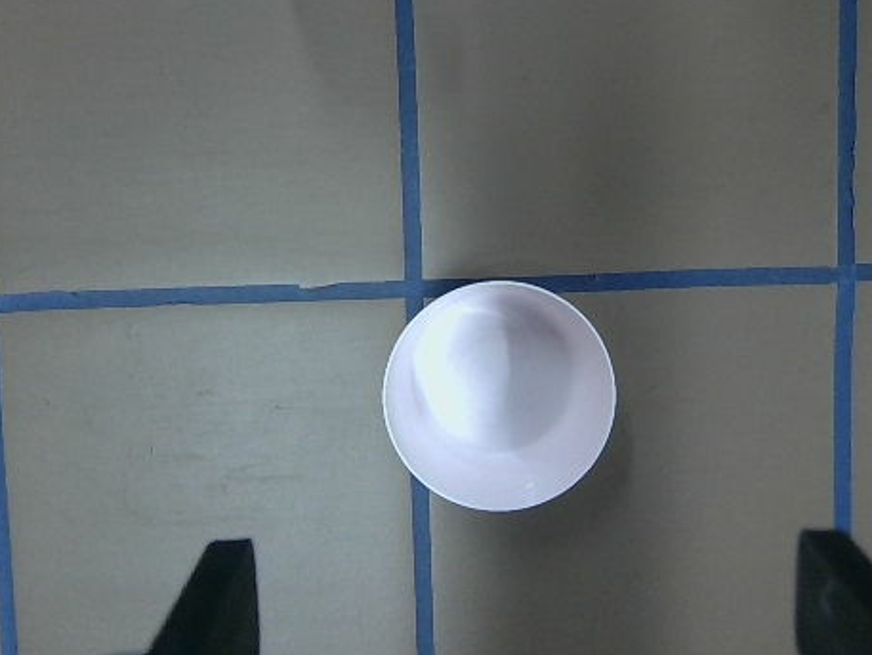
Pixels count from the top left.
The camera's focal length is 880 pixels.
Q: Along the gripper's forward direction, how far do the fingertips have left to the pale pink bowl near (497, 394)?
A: Approx. 12.9 inches
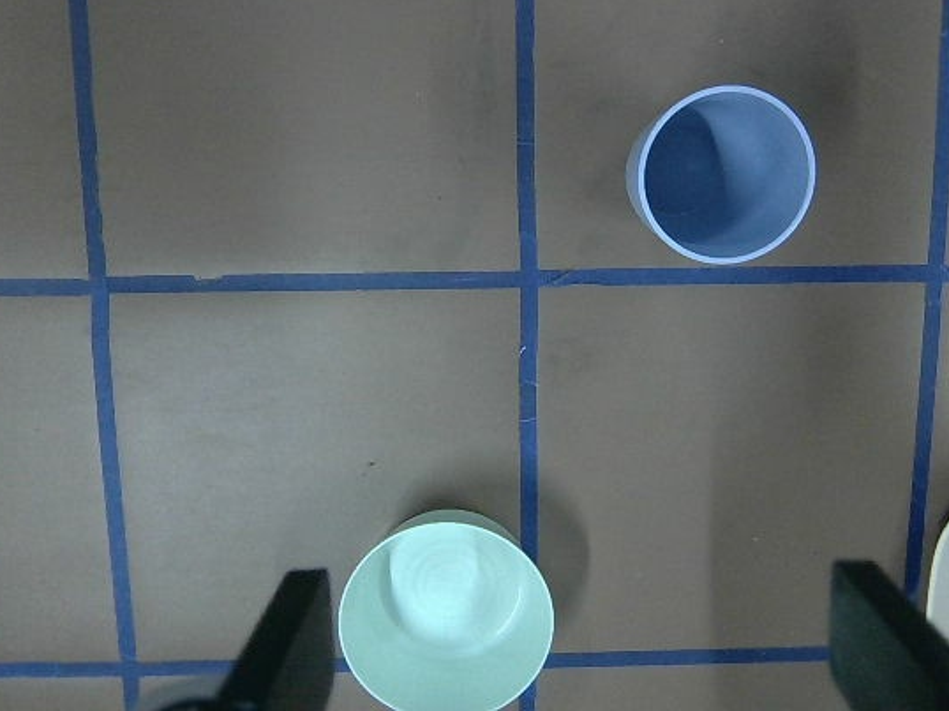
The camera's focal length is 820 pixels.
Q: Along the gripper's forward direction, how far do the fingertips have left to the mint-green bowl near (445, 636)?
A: Approx. 12.6 inches
